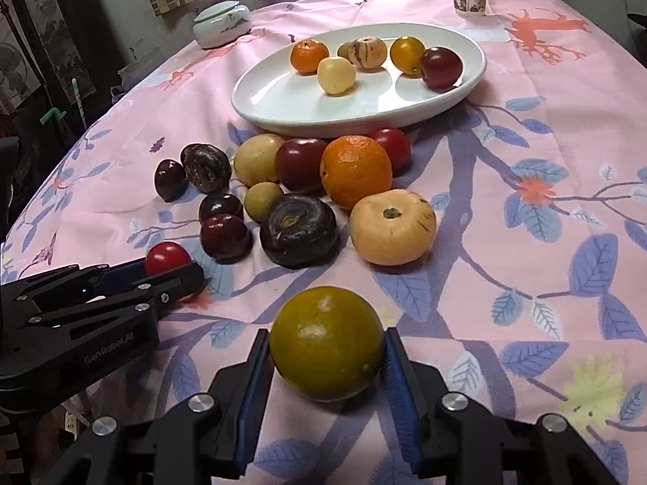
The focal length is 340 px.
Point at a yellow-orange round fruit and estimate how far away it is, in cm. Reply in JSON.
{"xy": [354, 169], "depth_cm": 18.6}
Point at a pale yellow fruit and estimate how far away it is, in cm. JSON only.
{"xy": [394, 223], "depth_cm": 16.6}
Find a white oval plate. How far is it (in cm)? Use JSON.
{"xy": [283, 101], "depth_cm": 32.5}
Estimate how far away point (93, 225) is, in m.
0.288
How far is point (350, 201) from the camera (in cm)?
19.3
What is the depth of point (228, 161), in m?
0.254
